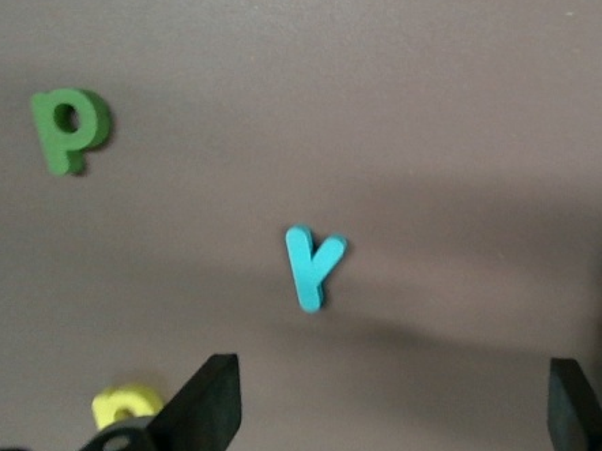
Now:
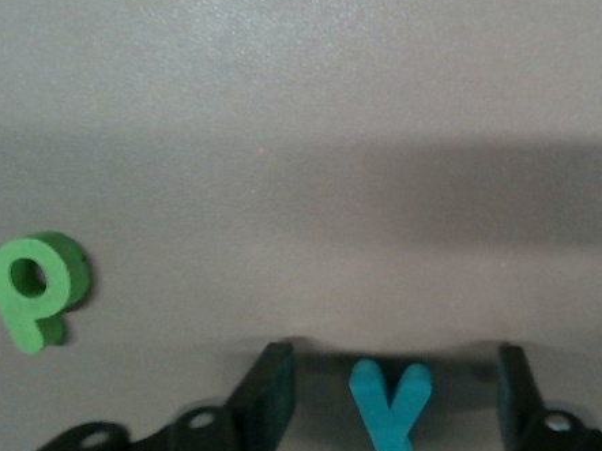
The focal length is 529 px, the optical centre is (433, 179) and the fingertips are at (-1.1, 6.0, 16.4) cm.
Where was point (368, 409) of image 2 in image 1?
[295, 256]
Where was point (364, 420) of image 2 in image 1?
[291, 263]
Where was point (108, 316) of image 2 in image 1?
[116, 160]
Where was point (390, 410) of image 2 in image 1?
[311, 261]
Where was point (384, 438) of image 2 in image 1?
[303, 281]
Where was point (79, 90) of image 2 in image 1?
out of view
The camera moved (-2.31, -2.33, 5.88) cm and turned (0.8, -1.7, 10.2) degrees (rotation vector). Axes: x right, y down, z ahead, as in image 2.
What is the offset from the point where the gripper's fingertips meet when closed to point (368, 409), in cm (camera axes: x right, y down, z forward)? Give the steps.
Match in image 1: (295, 256)
Lens distortion: small
Corrected for the turn = (295, 256) rotated by (-0.8, 1.7, -10.2) degrees = (328, 285)
Parallax in y = 285 − 409 = -124 px
Pixels from centre = 285 − 179 = 106 px
Depth = (focal length × move down − pixels from centre × move ahead) ÷ parallax = (529 × (-2.33) − 106 × 5.88) ÷ (-124) = (-1232.57 − 623.28) ÷ (-124) = -1855.85 ÷ (-124) = 15.0 cm
Right of the camera = (x − centre x) × depth ÷ focal length = (368 − 433) × 15.0 ÷ 529 = -1.8 cm
Down from the camera = (y − centre y) × depth ÷ focal length = (409 − 179) × 15.0 ÷ 529 = 6.5 cm
Offset = (right, down, depth) − fingertips = (-1.8, 6.5, 15.0) − (-1.1, 6.0, 16.4) = (-0.7, 0.5, -1.4) cm
Would closing now pinch that exact spot? yes
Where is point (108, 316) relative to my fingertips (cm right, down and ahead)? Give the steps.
Match in image 1: (116, 160)
Lens distortion: small
Corrected for the turn = (116, 160) rotated by (-0.8, 1.7, -10.2) degrees = (139, 222)
Parallax in y = 222 − 316 = -94 px
Pixels from centre = 222 − 179 = 43 px
Depth = (focal length × move down − pixels from centre × move ahead) ÷ parallax = (529 × (-2.33) − 43 × 5.88) ÷ (-94) = (-1232.57 − 252.84) ÷ (-94) = -1485.41 ÷ (-94) = 15.8 cm
Right of the camera ≈ -9.9 cm
Down from the camera ≈ 4.1 cm
Offset = (right, down, depth) − fingertips = (-9.9, 4.1, 15.8) − (-1.1, 6.0, 16.4) = (-8.8, -1.9, -0.6) cm
Would closing now pinch that exact spot? no
